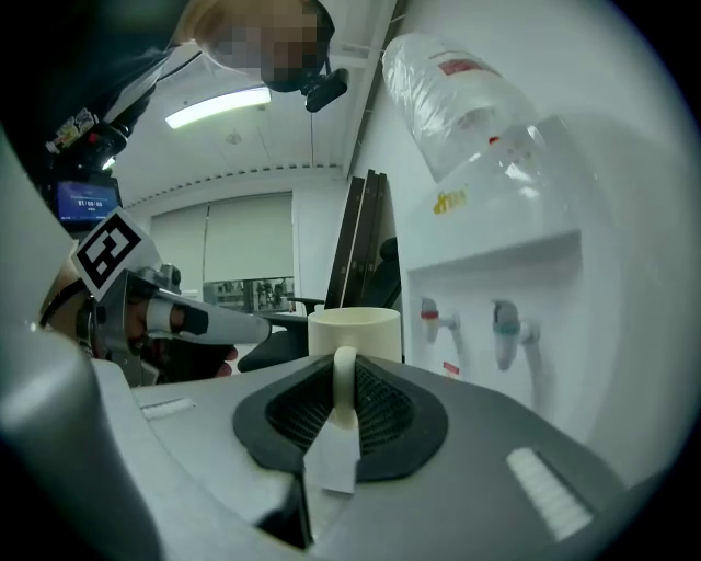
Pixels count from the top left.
Input: how far away is the spot at x=239, y=139 from the camera in this shot
(Unit: cm) Tell me briefly.
Output: It's roughly 134.1 centimeters from the lens.
Input: how far away is the spot at x=285, y=243 from the camera in this shot
(Unit: cm) Tell me briefly.
Output: It's roughly 254.0 centimeters from the lens.
Input: how far away is the spot at x=412, y=147 from the camera in this shot
(Unit: cm) Tell me briefly.
Output: It's roughly 89.9 centimeters from the lens.
Input: how far away is the spot at x=501, y=235 from the camera in this shot
(Unit: cm) Tell me briefly.
Output: It's roughly 10.6 centimeters from the lens.
